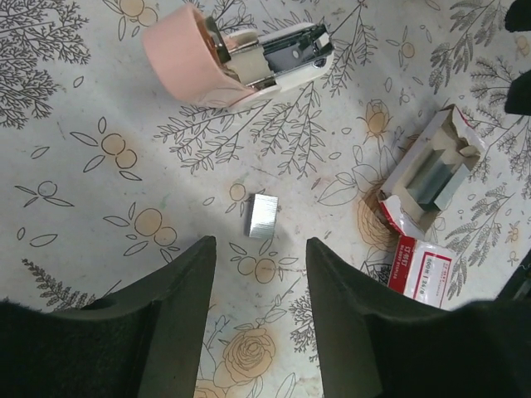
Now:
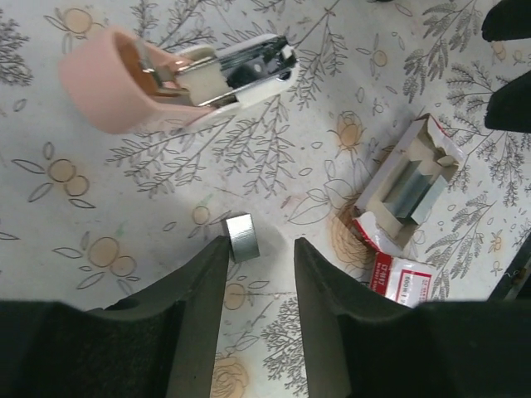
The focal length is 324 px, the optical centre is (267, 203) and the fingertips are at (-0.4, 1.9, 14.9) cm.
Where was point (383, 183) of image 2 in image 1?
[408, 170]
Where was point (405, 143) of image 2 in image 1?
[430, 132]
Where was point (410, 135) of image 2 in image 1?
[434, 125]
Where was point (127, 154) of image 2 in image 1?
[172, 131]
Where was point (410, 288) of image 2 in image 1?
[431, 270]
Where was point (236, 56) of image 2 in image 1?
[277, 42]
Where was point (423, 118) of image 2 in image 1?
[448, 108]
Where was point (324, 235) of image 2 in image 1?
[351, 217]
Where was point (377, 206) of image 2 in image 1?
[401, 192]
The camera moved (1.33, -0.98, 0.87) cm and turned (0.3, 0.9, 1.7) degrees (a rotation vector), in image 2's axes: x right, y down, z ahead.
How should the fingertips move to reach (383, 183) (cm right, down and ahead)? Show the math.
Same point in image 1: (408, 170)
Lens distortion: small
With the camera's turn undone = (408, 170) rotated by (-0.3, -0.9, -1.7) degrees = (401, 168)
Disparity in x = 401 - 383 = 18 px
Pixels from centre = 401 - 267 = 134 px
Depth = (focal length * move right - pixels from centre * move ahead) / disparity = (324 * 1.33 - 134 * 0.87) / 18 = (430.92 - 116.58) / 18 = 314.34 / 18 = 17.5 cm
Right of the camera = (x - centre x) * depth / focal length = (383 - 267) * 17.5 / 324 = 6.3 cm
Down from the camera = (y - centre y) * depth / focal length = (183 - 203) * 17.5 / 324 = -1.1 cm
Offset = (right, down, depth) - fingertips = (6.3, -1.1, 17.5) - (-0.4, 1.9, 14.9) = (6.7, -3.0, 2.6) cm
Between the fingers? no
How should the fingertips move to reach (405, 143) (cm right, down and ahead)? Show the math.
Same point in image 1: (430, 132)
Lens distortion: small
With the camera's turn undone = (430, 132) rotated by (-0.3, -0.9, -1.7) degrees = (421, 130)
Disparity in x = 421 - 405 = 16 px
Pixels from centre = 421 - 267 = 154 px
Depth = (focal length * move right - pixels from centre * move ahead) / disparity = (324 * 1.33 - 154 * 0.87) / 16 = (430.92 - 133.98) / 16 = 296.94 / 16 = 18.6 cm
Right of the camera = (x - centre x) * depth / focal length = (405 - 267) * 18.6 / 324 = 7.9 cm
Down from the camera = (y - centre y) * depth / focal length = (143 - 203) * 18.6 / 324 = -3.4 cm
Offset = (right, down, depth) - fingertips = (7.9, -3.4, 18.6) - (-0.4, 1.9, 14.9) = (8.3, -5.3, 3.7) cm
Between the fingers? no
